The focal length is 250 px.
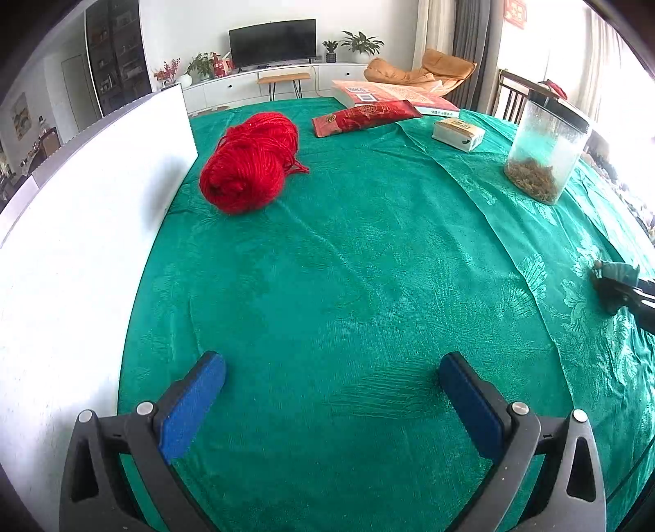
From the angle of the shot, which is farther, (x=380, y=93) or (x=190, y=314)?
(x=380, y=93)

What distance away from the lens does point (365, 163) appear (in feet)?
0.70

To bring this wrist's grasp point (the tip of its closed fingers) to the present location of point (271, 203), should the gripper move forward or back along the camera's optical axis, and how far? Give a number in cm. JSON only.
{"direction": "forward", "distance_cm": 4.7}

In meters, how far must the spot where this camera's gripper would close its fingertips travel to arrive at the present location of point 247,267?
0.07

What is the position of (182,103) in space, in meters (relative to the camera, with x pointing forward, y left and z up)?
(0.179, 0.155, 0.184)

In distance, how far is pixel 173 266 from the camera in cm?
14.4

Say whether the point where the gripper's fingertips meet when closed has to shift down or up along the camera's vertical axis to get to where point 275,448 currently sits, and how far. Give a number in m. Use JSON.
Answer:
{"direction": "down", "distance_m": 0.035}

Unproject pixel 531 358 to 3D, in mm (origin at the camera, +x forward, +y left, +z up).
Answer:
(105, -113, -44)

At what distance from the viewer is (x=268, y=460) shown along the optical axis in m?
0.08

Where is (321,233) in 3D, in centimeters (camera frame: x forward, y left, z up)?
(15.9, 0.7, 3.1)

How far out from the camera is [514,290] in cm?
13.3

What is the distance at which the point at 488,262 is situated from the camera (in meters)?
0.15

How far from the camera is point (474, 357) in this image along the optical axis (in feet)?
0.36

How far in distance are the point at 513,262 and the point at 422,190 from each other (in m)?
0.09

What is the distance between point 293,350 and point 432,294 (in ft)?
0.26

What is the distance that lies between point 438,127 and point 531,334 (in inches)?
10.32

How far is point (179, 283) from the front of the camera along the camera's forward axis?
135mm

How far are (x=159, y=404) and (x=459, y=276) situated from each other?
6.38 inches

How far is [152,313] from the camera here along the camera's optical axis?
122 millimetres

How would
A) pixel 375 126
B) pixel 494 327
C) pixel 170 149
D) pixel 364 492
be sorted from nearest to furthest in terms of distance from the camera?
pixel 364 492
pixel 494 327
pixel 170 149
pixel 375 126

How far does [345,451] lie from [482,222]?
182 millimetres

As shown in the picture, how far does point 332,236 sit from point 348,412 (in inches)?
4.05

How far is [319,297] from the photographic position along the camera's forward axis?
0.428 feet

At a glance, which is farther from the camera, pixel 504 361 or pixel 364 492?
pixel 504 361

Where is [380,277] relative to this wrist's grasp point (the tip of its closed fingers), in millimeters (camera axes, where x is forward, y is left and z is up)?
(8, -27, 37)

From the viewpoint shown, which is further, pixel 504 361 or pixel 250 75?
pixel 250 75

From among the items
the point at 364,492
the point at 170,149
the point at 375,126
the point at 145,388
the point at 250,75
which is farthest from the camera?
the point at 250,75
